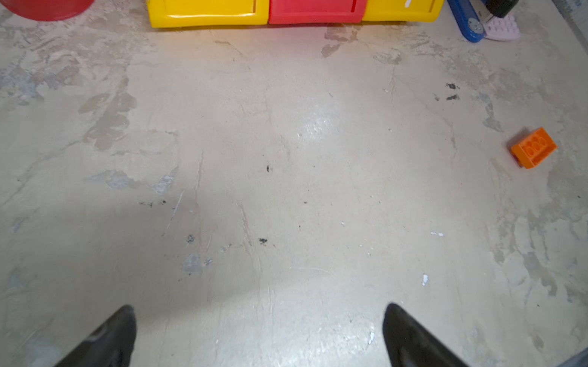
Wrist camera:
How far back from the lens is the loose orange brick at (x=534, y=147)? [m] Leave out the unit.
0.374

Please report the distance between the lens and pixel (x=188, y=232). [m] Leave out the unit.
0.209

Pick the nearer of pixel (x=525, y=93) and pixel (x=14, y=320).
pixel (x=14, y=320)

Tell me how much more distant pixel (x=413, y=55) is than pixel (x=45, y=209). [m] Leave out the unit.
0.195

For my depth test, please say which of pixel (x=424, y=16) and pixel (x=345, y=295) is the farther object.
pixel (x=424, y=16)

